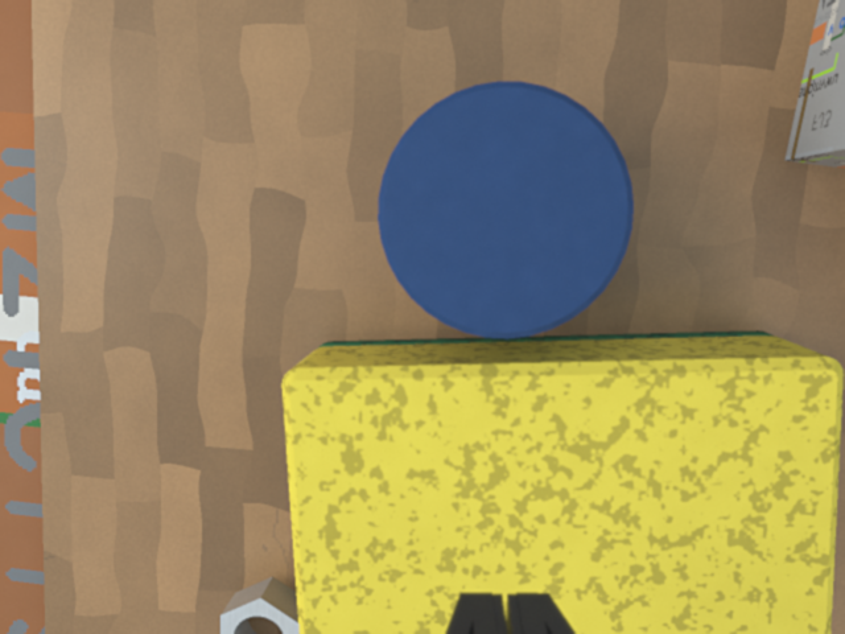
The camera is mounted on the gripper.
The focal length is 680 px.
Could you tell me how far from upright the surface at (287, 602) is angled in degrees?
0°

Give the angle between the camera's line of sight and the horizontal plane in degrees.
81°

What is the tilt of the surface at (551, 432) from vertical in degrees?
90°

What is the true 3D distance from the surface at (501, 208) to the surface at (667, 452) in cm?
5 centimetres

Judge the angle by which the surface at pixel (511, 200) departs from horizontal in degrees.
0°

